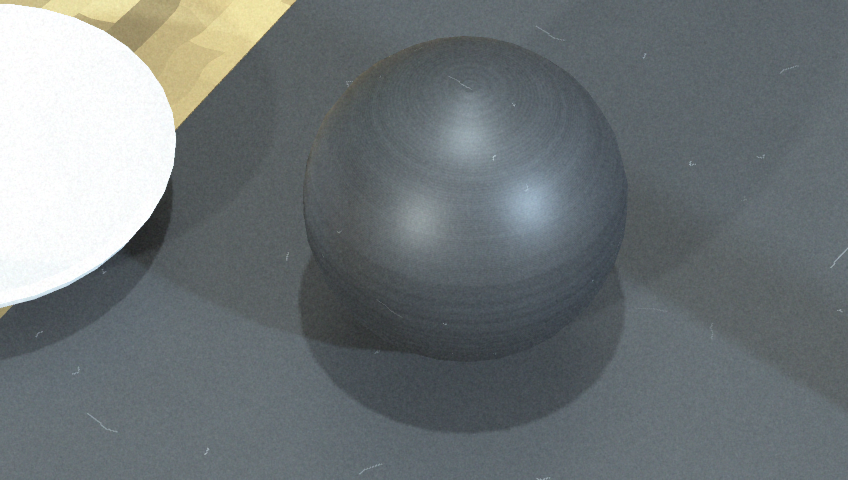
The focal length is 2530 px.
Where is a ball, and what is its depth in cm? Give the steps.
Location: (465, 199)
Endpoints: (465, 36), (465, 361)
Size in the image = 361 - 36 = 325 px
Actual size ≈ 6.5 cm
Depth = focal length * actual size / size in the image = 2530 * 6.5 / 325 = 50.6 cm
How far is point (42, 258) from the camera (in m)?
0.545
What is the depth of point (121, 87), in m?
0.566
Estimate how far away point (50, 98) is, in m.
0.574
